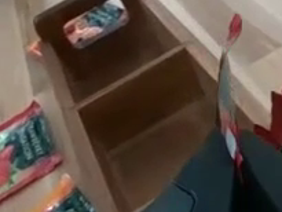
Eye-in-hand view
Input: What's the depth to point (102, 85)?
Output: Roughly 304 millimeters
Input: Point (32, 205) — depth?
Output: Roughly 264 millimeters
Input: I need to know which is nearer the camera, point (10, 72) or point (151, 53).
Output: Point (151, 53)
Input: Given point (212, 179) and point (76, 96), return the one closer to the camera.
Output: Point (212, 179)
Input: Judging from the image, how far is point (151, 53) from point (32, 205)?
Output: Roughly 120 millimeters
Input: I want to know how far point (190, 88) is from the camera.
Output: Roughly 245 millimeters
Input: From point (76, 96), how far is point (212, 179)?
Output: Roughly 173 millimeters
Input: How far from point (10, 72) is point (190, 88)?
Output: Roughly 189 millimeters
